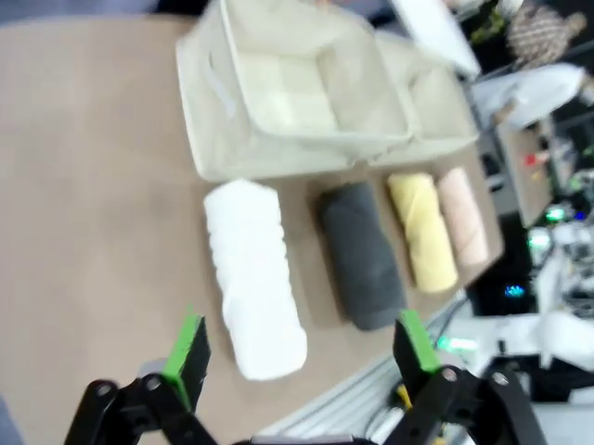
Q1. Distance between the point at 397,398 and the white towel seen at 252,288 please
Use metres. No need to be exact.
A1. 0.60 m or so.

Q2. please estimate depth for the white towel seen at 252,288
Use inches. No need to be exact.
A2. Close to 13 in.

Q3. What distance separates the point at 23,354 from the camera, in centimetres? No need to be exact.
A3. It's about 24 cm away.

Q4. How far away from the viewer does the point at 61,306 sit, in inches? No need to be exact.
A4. The point at 61,306 sits about 11 in away.

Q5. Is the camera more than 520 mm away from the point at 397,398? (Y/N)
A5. Y

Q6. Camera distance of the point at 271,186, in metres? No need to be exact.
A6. I'd estimate 0.46 m.

